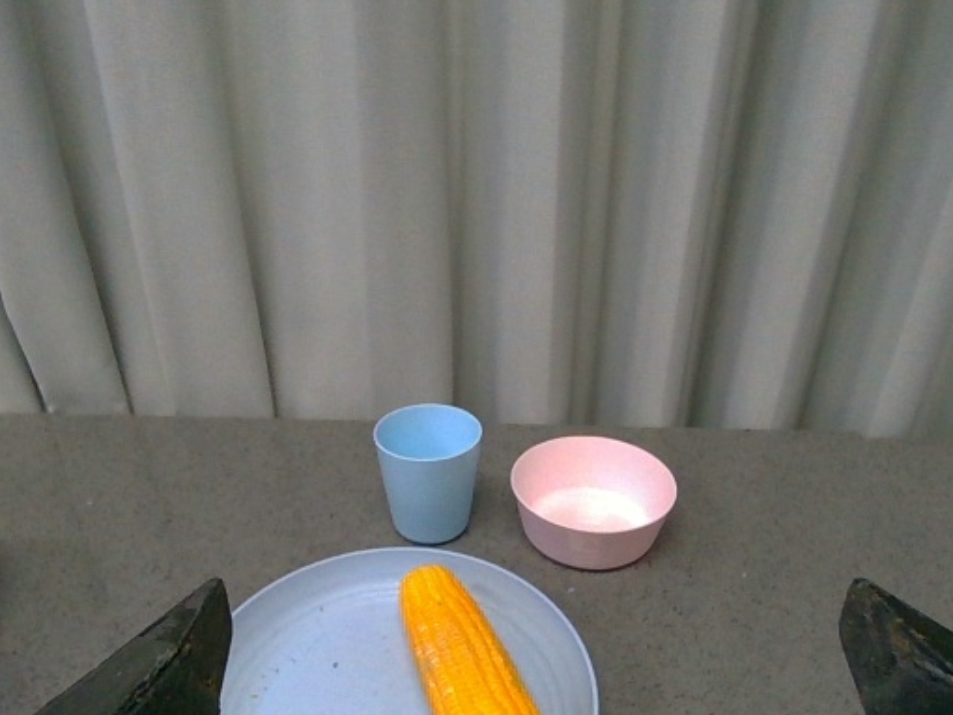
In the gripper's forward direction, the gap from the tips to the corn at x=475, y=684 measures 18.7 cm.
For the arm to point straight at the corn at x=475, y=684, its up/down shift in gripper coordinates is 23.2 cm down.
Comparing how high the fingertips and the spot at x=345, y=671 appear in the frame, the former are higher.
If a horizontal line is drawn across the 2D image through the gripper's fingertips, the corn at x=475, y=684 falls below it.
